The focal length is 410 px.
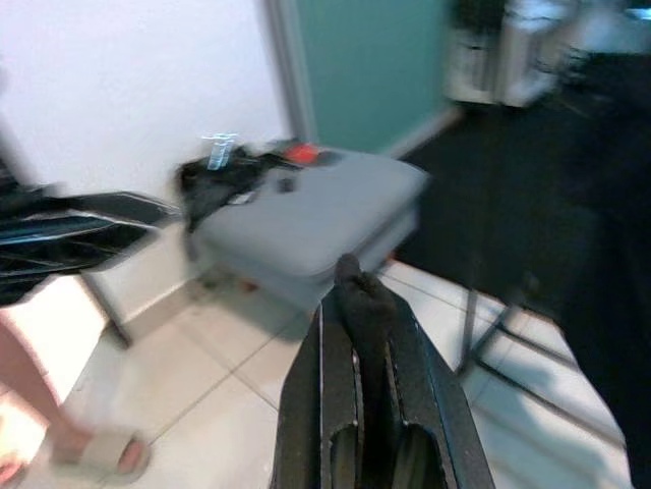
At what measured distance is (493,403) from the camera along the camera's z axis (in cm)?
94.5

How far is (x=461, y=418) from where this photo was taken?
66mm

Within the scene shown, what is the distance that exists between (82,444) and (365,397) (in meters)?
1.195

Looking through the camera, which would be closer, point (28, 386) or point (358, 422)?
point (358, 422)

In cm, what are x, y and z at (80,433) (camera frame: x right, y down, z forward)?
(-60.3, 48.1, 100.6)

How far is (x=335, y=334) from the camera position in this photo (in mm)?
78

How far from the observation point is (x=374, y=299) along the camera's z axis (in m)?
0.083

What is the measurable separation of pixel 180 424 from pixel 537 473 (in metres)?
0.814

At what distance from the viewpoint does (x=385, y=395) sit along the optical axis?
0.224 feet

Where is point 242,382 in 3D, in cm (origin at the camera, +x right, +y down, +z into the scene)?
(-22.1, 38.4, 109.0)

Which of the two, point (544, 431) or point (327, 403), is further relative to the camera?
point (544, 431)

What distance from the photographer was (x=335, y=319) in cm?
8.2

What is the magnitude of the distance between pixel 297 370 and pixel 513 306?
3.298ft

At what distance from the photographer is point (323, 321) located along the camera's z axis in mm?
81

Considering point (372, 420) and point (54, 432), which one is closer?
point (372, 420)

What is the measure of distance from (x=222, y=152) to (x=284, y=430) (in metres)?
1.167

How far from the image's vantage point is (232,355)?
1.171m

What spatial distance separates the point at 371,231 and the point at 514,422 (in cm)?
53.5

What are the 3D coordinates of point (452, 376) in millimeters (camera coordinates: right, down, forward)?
(23, 25, 73)

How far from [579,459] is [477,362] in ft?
0.892

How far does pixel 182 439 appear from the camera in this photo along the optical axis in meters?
0.985
